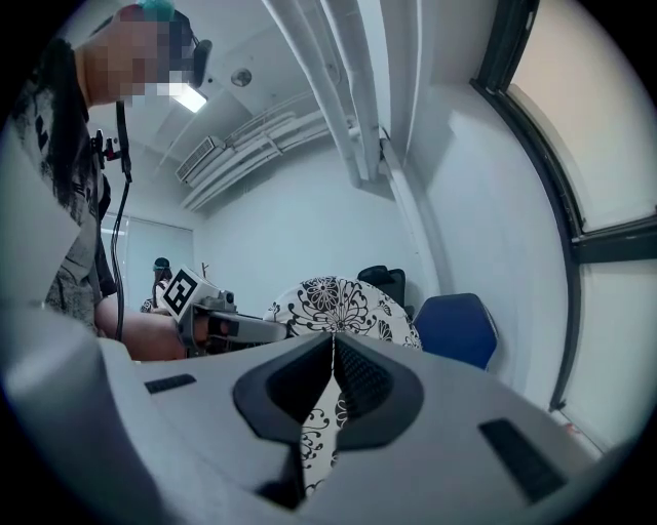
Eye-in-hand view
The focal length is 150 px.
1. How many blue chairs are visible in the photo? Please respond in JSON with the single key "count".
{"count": 1}
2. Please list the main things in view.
Gripper, people, floral fabric, chairs, square marker, ceiling pipes, window
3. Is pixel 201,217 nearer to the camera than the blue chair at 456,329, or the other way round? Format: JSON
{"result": "blue chair at 456,329"}
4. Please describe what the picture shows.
A fisheye view past a gripper's dark jaws shows a white room with a black-and-white floral-patterned fabric surface, chairs, overhead pipes, and a person at the left holding a device bearing a black-and-white square marker.
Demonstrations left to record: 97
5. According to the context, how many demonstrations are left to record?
97 demonstrations
